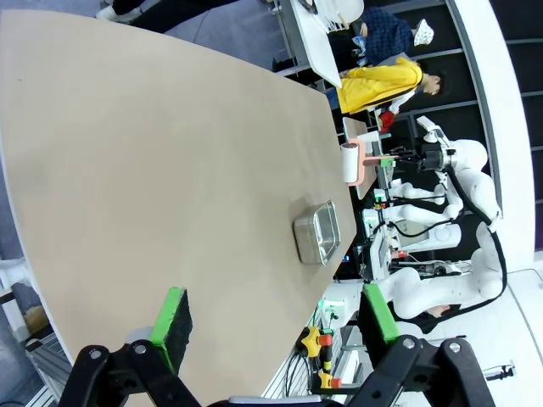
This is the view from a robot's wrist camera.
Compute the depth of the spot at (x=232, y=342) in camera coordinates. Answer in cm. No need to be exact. 43 centimeters
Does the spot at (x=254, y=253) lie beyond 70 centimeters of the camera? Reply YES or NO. NO
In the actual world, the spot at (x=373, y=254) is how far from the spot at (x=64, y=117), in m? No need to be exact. 2.32 meters
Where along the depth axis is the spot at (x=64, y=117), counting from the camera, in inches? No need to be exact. 10 inches
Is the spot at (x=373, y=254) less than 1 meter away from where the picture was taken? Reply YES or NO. NO
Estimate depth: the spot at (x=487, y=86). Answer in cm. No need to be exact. 319 centimeters
